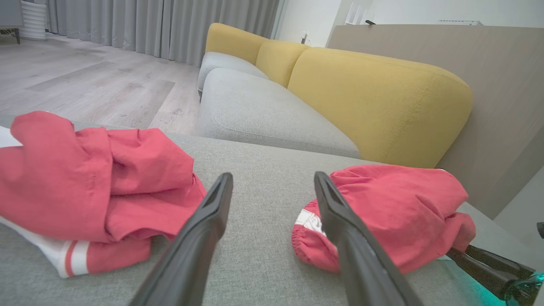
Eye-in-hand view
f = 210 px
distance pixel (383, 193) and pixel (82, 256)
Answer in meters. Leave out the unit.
0.267
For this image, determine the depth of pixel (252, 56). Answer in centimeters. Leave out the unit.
256.3
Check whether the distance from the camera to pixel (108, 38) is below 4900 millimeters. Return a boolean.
true
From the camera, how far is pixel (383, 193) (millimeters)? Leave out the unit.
223
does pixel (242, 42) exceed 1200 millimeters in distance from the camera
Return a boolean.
true
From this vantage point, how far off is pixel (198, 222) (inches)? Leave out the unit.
2.9
